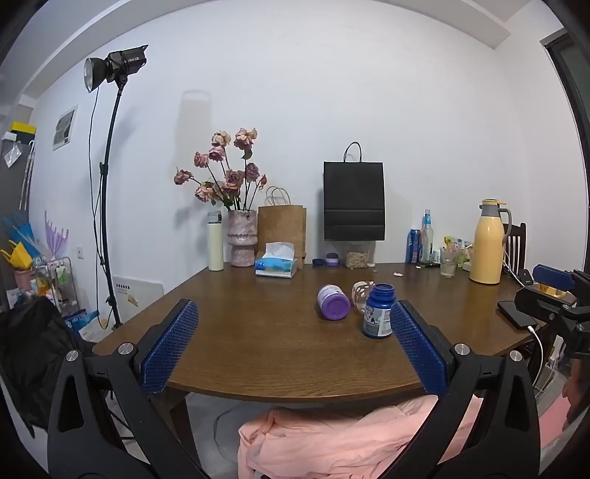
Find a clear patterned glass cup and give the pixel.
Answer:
(360, 293)

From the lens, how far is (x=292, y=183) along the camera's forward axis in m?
1.007

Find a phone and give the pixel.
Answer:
(516, 315)

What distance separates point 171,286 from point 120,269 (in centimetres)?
39.2

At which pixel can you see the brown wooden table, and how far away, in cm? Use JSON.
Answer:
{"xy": [258, 332], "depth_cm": 42.0}

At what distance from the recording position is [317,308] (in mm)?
543

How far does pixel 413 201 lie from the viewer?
1000 mm

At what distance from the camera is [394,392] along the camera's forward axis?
0.792 feet

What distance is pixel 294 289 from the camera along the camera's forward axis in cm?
67.9

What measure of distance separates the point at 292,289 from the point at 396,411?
1.536 ft

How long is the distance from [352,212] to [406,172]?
394 mm

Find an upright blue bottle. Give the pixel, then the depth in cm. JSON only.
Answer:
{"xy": [378, 311], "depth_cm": 37.7}

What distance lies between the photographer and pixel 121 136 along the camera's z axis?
3.266 feet

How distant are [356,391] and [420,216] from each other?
3.234ft

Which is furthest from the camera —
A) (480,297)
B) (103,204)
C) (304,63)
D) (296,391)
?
(304,63)

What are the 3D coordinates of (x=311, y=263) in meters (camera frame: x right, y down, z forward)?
(0.087, 0.133, 1.038)

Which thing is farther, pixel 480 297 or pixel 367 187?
pixel 367 187

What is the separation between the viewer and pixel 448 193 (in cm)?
98.8

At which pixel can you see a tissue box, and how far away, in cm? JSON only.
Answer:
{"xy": [276, 264], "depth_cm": 79.9}

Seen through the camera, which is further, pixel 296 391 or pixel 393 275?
pixel 393 275

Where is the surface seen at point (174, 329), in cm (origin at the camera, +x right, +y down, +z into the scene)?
(-5.0, 4.1, 8.2)

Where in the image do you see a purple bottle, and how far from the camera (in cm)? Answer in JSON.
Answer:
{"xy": [333, 302], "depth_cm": 46.4}

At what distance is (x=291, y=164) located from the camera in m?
0.998
